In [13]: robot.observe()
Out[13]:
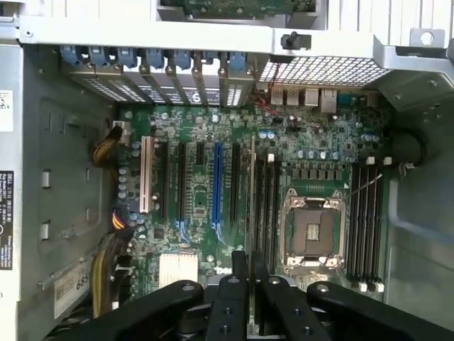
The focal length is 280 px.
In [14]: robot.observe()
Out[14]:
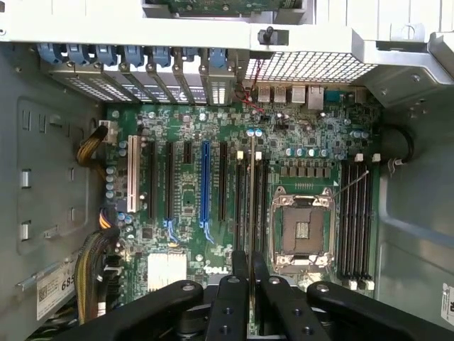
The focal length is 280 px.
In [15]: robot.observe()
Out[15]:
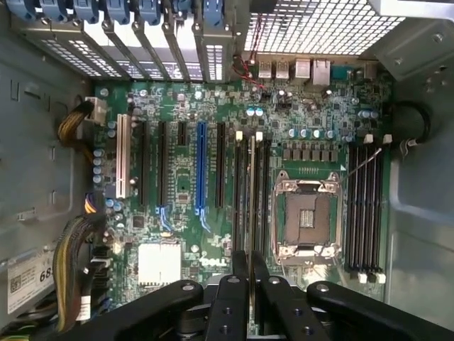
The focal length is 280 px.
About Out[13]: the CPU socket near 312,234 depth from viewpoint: 332 mm
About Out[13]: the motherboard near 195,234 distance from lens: 331 mm
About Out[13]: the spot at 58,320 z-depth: 232 mm
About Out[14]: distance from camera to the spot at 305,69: 251 mm
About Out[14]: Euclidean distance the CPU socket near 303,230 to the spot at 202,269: 128 mm
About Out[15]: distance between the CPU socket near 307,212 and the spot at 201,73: 182 mm
